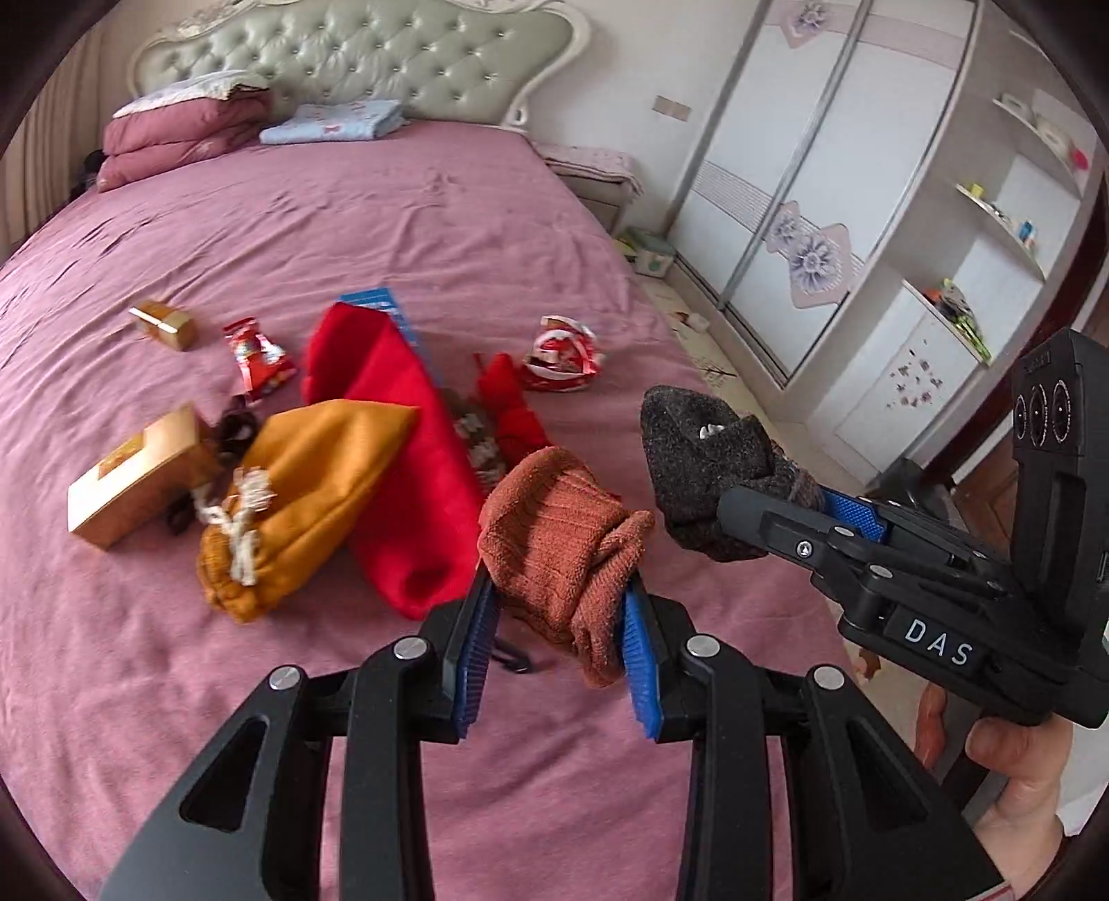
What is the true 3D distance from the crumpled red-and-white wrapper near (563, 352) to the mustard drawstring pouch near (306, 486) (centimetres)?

It's about 24.3 centimetres.

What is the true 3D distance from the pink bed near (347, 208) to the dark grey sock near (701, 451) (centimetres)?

It's about 68.1 centimetres.

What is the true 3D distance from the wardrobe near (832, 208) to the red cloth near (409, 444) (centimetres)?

It's about 163.2 centimetres.

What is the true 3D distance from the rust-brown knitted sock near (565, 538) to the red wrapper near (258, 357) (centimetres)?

It's about 30.9 centimetres.

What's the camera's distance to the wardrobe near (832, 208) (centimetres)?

107.4 centimetres, roughly.

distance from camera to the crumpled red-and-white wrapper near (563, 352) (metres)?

Maybe 0.362 metres.

